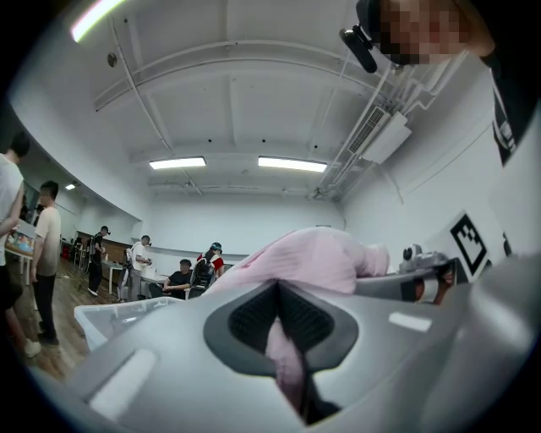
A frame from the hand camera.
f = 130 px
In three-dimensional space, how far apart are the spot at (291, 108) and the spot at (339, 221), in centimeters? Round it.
Approximately 289 centimeters

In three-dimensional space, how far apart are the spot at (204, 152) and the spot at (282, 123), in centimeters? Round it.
Approximately 154 centimeters

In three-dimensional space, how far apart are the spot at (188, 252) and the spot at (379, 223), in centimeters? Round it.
Approximately 431 centimeters

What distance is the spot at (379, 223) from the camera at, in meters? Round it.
Approximately 2.13 meters

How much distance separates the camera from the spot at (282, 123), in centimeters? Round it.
Approximately 189 centimeters

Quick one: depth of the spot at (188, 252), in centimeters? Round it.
Approximately 272 centimeters

